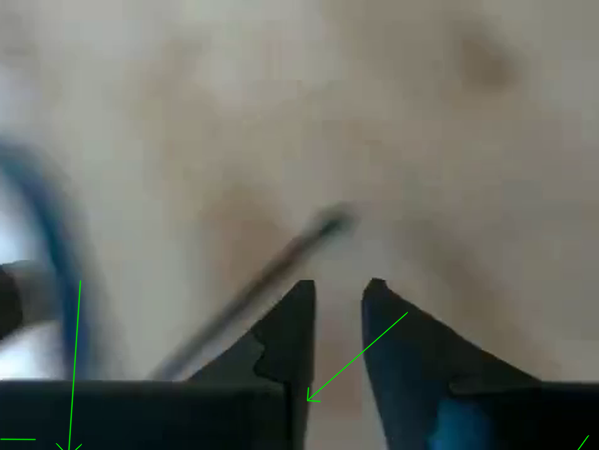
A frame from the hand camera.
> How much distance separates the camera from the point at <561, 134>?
about 11.3 centimetres
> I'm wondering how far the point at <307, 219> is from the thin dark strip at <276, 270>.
about 2.2 centimetres
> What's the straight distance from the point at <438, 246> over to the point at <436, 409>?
about 6.5 centimetres
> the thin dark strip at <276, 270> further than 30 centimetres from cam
no
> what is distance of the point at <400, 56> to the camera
about 13.7 centimetres
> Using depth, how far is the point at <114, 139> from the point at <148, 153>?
about 2.6 centimetres
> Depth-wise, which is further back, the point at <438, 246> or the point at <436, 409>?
the point at <438, 246>
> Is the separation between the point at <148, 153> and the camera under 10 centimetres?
no
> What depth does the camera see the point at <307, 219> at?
about 14.3 centimetres
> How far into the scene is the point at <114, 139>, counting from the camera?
about 19.3 centimetres
